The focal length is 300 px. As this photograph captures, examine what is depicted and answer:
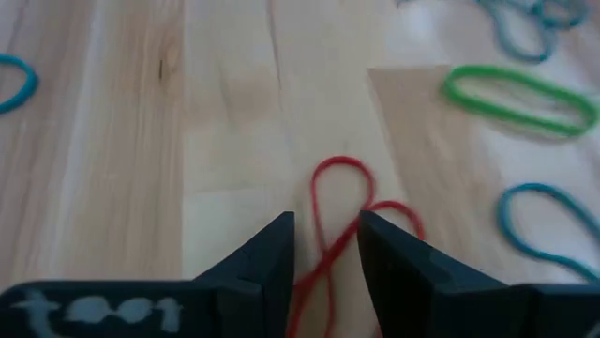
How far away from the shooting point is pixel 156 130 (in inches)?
5.10

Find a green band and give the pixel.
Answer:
(517, 97)

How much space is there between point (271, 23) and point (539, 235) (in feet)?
0.53

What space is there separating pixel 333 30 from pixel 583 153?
0.14 meters

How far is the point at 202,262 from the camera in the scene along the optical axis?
10.8cm

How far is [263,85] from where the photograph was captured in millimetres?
145

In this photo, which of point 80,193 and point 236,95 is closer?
point 80,193

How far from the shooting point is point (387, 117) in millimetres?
143

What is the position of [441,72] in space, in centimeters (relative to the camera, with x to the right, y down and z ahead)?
(7.3, -5.2, 15.9)

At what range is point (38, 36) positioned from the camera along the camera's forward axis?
0.481 feet

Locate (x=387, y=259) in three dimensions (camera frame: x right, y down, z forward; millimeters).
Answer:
(23, 23, 80)

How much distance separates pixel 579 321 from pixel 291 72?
13.7cm

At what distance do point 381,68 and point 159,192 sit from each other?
0.396ft

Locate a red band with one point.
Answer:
(330, 236)

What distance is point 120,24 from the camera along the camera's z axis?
0.15 meters

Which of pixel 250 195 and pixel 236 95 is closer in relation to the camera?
pixel 250 195

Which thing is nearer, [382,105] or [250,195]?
[250,195]

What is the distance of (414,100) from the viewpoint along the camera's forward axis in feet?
0.49

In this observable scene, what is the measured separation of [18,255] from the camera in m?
0.10
